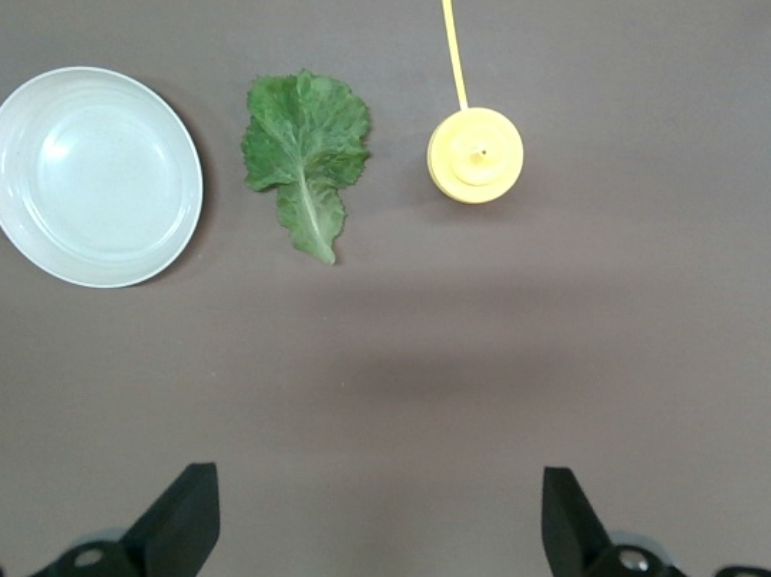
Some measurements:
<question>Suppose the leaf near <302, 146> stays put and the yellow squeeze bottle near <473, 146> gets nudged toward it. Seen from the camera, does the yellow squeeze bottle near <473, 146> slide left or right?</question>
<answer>Left</answer>
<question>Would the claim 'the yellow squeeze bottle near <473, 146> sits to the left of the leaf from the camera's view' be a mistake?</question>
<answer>Yes</answer>
